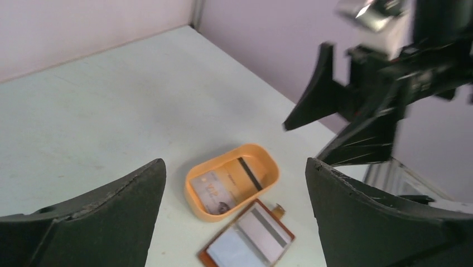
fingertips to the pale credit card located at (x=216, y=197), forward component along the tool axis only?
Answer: 0.113 m
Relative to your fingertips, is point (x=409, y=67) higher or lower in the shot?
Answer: higher
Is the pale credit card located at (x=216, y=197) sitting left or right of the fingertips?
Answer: left
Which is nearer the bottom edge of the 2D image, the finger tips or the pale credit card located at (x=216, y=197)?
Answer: the pale credit card located at (x=216, y=197)
